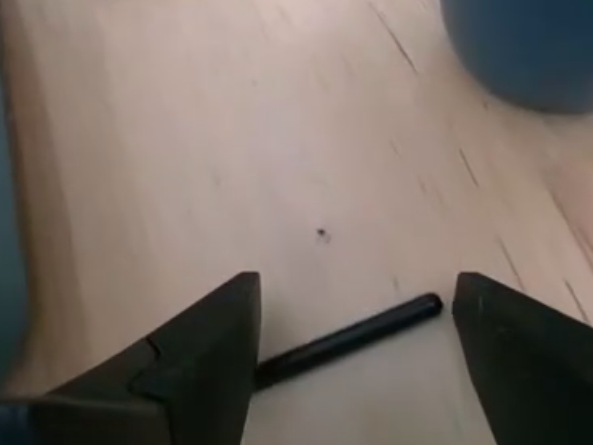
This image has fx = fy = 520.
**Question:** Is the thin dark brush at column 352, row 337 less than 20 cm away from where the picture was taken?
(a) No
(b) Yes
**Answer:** b

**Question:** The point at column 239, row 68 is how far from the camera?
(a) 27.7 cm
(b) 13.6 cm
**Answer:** b

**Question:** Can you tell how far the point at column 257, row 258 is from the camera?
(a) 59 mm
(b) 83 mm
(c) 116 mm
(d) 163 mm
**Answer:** c

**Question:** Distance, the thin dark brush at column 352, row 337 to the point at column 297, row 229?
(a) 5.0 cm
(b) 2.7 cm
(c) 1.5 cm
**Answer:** b

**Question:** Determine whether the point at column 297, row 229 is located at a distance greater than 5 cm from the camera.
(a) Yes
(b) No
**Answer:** a

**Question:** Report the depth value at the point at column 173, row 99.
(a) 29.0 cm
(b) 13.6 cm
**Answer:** b

